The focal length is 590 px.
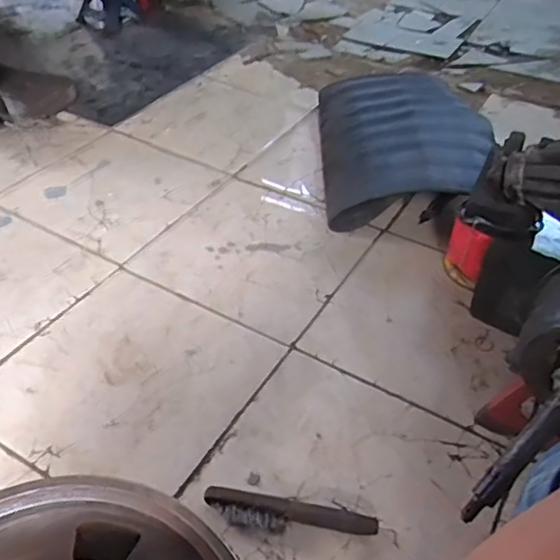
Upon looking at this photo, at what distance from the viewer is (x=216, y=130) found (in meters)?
1.60

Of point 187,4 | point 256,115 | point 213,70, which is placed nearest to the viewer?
point 256,115

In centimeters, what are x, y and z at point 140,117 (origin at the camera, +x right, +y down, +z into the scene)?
(-39.4, -46.0, 165.7)

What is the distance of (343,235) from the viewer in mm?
1303

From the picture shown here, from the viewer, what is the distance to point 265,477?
0.88 metres

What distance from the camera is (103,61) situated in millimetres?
1887

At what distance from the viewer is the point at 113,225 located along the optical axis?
130.1cm

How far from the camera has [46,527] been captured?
1.577 feet

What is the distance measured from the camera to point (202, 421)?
3.083 ft

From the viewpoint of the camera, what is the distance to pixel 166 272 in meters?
1.20

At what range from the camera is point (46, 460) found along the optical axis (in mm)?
878

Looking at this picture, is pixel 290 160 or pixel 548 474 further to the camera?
pixel 290 160

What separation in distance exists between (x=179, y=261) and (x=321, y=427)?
0.48 meters

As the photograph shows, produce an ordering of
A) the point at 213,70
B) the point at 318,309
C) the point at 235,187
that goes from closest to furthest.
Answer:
the point at 318,309
the point at 235,187
the point at 213,70

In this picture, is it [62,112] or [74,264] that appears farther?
[62,112]

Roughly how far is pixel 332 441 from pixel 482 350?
343 millimetres

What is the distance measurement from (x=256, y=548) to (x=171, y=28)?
179.2 centimetres

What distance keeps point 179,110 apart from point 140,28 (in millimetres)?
594

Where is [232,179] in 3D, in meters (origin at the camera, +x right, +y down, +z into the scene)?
(-0.117, -0.244, 1.424)

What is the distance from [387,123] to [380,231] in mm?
251

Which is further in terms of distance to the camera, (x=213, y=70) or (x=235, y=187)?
(x=213, y=70)

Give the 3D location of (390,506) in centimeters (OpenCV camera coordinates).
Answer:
(16.0, 32.7, 84.4)

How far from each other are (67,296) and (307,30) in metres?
1.39
